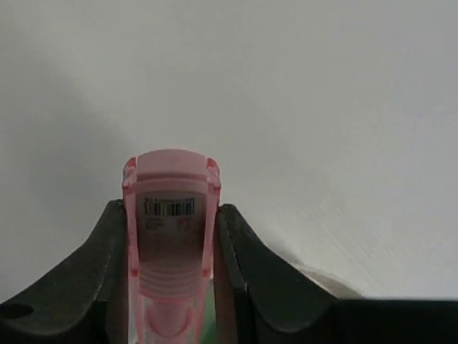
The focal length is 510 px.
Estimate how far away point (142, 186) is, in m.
0.13
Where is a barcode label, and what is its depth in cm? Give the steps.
Location: (153, 206)
Edges: (144, 207), (194, 207)
Span in the image = 194 − 144 = 50 px
Actual span ≈ 1.3 cm
Distance = focal length × actual span / span in the image = 510 × 1.3 / 50 = 13.3 cm
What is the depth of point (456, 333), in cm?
3.3
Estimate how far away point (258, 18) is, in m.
0.35
